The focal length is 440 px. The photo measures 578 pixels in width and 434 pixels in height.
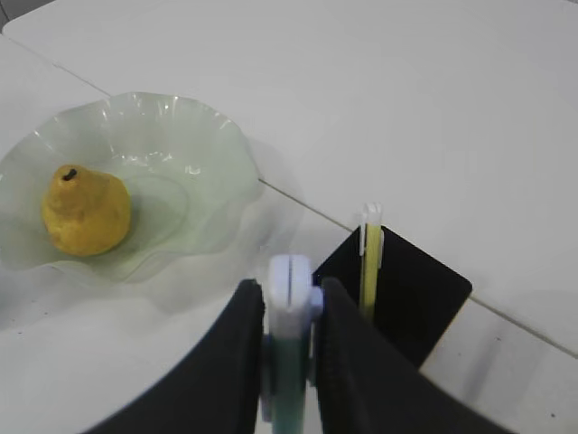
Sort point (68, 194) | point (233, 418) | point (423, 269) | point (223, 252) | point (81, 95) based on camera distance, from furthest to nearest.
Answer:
point (81, 95) > point (223, 252) > point (68, 194) > point (423, 269) > point (233, 418)

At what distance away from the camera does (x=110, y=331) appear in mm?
343

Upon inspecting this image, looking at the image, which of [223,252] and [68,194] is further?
[223,252]

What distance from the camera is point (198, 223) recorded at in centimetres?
40.4

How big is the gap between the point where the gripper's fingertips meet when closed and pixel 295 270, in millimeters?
18

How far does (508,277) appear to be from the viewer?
0.37 metres

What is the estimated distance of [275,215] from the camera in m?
0.42

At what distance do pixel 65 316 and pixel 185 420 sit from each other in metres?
0.34

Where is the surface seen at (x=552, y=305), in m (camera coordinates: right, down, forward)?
(0.207, 0.083, 0.354)

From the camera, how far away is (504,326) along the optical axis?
343 mm

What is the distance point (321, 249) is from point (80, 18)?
0.54 meters

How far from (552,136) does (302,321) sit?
486mm

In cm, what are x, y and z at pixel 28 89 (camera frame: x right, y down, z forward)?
(-32.2, -13.6, 54.8)

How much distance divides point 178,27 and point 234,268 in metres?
0.42

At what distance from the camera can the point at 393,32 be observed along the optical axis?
0.64 m

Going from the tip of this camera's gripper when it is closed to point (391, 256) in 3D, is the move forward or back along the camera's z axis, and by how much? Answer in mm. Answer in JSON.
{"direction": "forward", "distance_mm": 163}

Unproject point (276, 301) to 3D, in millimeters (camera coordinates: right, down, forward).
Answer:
(-3, 23, 101)

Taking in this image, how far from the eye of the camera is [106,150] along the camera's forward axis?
0.45m

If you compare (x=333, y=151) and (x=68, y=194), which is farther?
(x=333, y=151)

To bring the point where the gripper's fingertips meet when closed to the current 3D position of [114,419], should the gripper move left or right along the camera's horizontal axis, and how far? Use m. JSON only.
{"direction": "left", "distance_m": 0.023}

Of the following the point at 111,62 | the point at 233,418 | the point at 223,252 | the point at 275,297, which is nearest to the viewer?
the point at 233,418

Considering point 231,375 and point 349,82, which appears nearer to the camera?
point 231,375

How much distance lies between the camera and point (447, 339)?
0.34 m

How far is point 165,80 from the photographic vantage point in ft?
1.84

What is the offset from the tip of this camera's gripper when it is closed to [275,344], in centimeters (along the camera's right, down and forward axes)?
(-0.2, 0.9, -1.6)

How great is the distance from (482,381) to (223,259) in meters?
0.22

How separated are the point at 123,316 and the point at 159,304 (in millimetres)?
28
